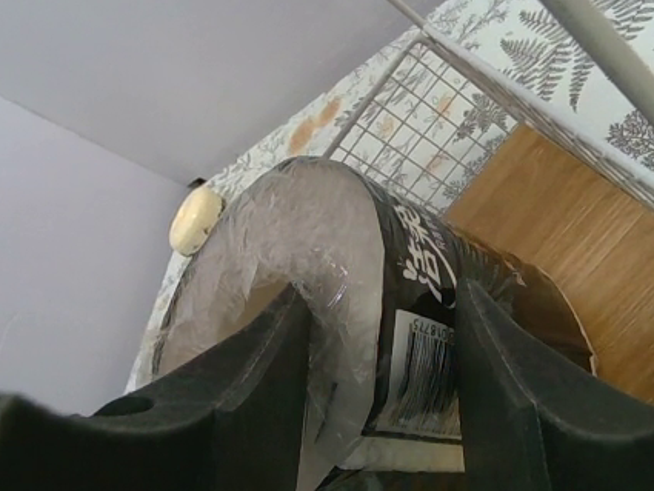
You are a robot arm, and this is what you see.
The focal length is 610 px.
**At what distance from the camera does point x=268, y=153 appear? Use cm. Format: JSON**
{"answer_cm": 59.0}

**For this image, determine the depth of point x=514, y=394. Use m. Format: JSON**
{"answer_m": 0.079}

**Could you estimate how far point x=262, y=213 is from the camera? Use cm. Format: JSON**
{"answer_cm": 16.9}

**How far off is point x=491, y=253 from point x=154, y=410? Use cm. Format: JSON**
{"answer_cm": 12.8}

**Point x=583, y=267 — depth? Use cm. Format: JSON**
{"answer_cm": 21.9}

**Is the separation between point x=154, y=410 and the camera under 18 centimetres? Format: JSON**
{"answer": true}

